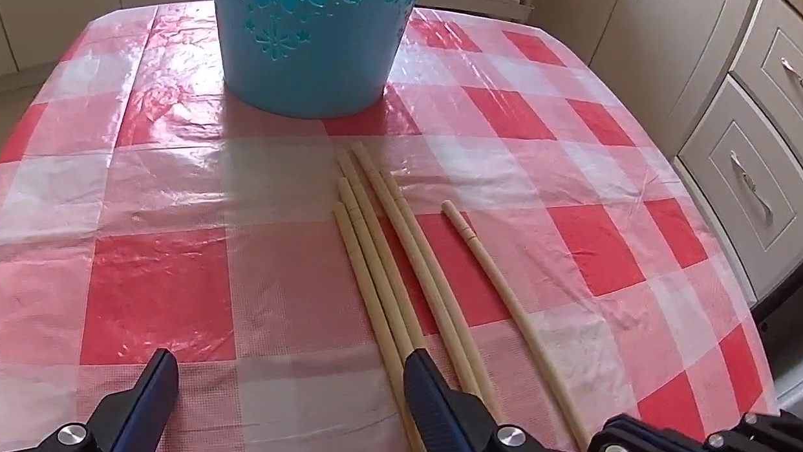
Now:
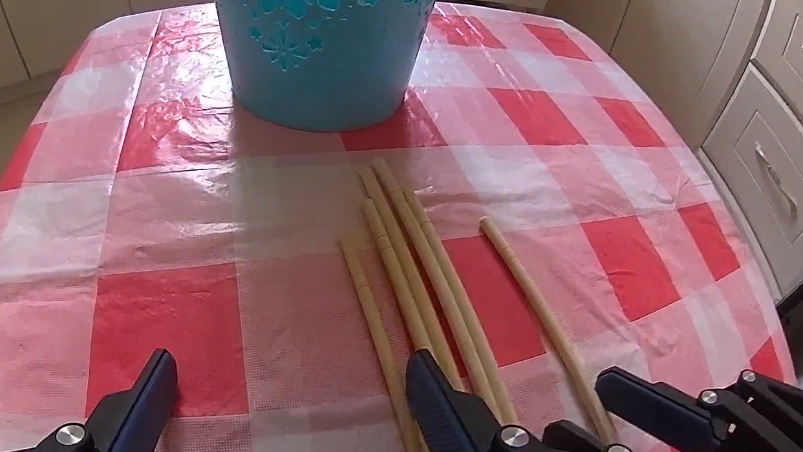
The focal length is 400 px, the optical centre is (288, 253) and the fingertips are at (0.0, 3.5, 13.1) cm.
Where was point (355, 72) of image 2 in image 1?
[339, 64]
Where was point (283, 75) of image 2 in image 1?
[273, 64]
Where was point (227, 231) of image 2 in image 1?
[218, 200]
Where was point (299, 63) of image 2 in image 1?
[288, 53]
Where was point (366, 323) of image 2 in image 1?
[347, 283]
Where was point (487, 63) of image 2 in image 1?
[463, 64]
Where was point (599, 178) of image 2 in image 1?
[566, 170]
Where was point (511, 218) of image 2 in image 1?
[479, 199]
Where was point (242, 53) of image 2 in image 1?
[236, 43]
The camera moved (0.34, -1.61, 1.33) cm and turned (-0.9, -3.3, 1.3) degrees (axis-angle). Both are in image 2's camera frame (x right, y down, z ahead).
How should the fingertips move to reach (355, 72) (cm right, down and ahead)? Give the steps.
Same point in image 1: (339, 64)
Lens distortion: too large to triangulate
Depth by eye ≈ 16.0 cm
Right of the camera ≈ 3.0 cm
Down from the camera ≈ -7.9 cm
Offset = (right, down, depth) − fingertips = (3.0, -7.9, 16.0) − (0.0, 3.5, 13.1) = (3.0, -11.4, 2.9) cm
Would closing now pinch that exact spot? no
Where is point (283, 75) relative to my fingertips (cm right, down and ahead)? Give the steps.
Same point in image 1: (273, 64)
Lens distortion: too large to triangulate
Depth by eye ≈ 16.7 cm
Right of the camera ≈ -0.2 cm
Down from the camera ≈ -8.0 cm
Offset = (right, down, depth) − fingertips = (-0.2, -8.0, 16.7) − (0.0, 3.5, 13.1) = (-0.2, -11.5, 3.6) cm
Would closing now pinch that exact spot? no
